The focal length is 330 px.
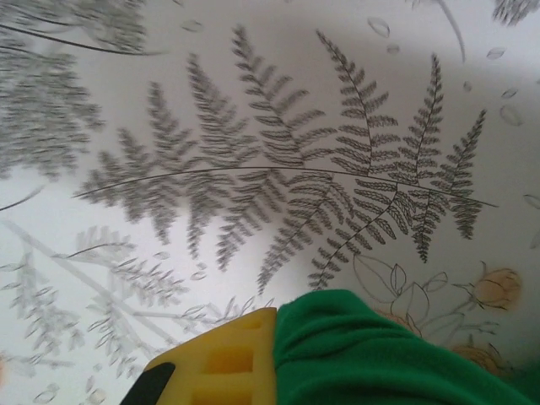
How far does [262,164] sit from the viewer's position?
0.416ft

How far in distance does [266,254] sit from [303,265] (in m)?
0.016

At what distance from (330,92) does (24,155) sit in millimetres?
121

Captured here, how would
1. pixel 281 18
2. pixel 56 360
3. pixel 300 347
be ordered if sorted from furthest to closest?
pixel 56 360, pixel 281 18, pixel 300 347

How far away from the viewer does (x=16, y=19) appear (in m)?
0.120

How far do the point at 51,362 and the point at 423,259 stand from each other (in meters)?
0.164

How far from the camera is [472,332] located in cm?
13.6

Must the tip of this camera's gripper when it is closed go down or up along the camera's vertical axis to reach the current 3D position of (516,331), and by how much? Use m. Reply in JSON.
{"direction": "down", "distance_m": 0.019}

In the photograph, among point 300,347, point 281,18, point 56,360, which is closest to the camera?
point 300,347

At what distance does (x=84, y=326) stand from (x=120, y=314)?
0.017 meters

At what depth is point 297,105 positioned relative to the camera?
0.404 ft

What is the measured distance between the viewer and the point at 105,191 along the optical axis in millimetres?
129

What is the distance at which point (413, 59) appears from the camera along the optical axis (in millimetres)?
120

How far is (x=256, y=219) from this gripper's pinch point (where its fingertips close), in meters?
0.047

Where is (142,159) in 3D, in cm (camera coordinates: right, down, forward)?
(-5.1, -1.7, 12.7)

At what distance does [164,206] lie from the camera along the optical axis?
130mm

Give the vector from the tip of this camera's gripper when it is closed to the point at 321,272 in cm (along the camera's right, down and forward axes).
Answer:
(1.8, -0.6, 3.9)

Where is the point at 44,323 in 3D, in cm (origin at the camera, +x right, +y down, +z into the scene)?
(-9.7, 5.1, 13.8)

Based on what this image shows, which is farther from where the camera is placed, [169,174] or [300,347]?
[169,174]

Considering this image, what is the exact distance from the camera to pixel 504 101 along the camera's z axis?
4.79 inches

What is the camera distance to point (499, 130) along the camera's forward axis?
0.123m

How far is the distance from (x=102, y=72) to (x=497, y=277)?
175mm

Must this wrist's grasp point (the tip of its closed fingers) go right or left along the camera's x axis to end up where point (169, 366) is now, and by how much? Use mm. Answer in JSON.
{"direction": "left", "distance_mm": 22}

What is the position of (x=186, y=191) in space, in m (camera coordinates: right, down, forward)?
(-0.034, -0.005, 0.129)

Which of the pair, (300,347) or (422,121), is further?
(422,121)

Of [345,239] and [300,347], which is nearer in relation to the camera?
[300,347]

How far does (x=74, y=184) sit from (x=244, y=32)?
0.088 meters
